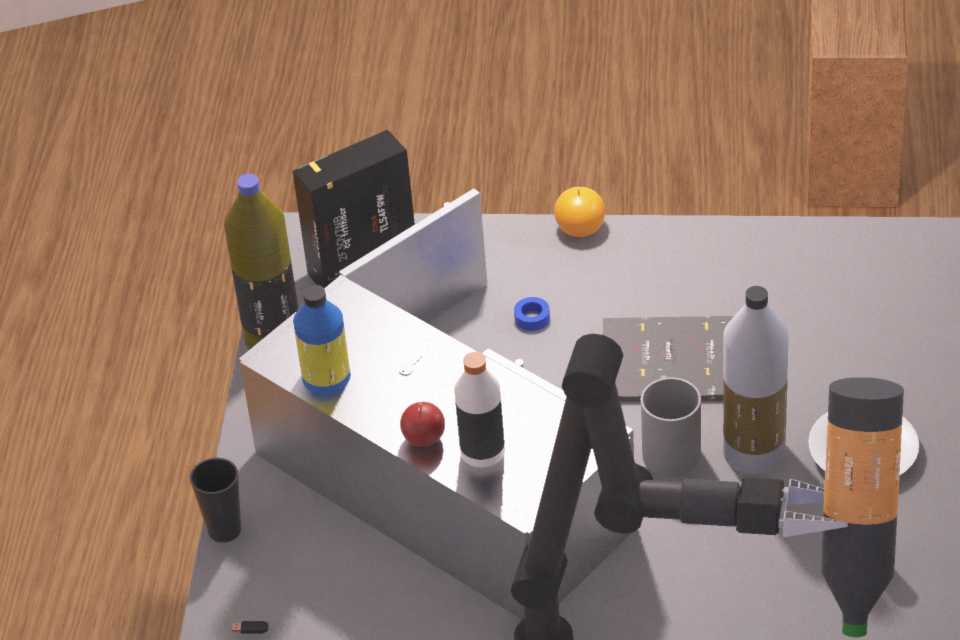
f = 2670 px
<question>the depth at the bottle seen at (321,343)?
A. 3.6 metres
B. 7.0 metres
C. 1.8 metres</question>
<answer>A</answer>
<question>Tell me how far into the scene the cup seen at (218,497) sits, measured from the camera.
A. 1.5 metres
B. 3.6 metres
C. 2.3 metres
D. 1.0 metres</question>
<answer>B</answer>
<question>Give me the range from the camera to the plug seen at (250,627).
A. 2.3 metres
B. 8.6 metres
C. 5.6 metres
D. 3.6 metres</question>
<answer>D</answer>
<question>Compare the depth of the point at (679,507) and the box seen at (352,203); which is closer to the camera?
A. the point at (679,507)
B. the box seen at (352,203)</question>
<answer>A</answer>
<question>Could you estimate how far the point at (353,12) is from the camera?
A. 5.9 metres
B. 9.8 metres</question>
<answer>A</answer>
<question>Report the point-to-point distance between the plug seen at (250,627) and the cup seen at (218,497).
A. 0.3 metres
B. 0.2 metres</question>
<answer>B</answer>
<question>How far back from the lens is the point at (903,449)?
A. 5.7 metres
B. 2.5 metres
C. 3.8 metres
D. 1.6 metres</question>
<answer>C</answer>
